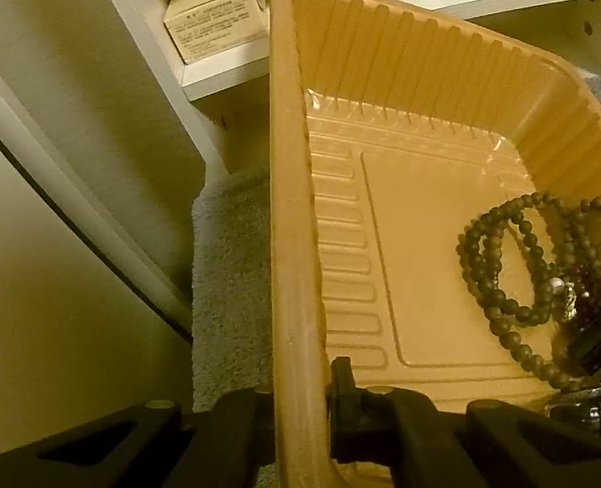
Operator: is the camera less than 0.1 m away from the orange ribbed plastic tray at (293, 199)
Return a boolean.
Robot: False
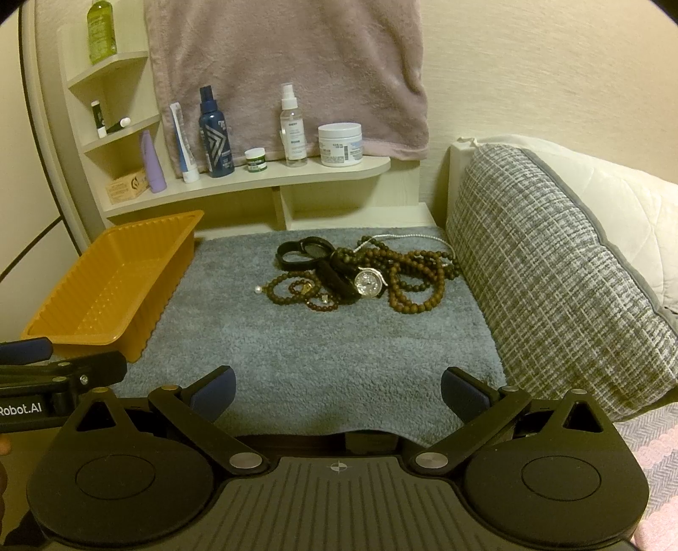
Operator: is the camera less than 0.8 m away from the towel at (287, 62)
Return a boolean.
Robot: True
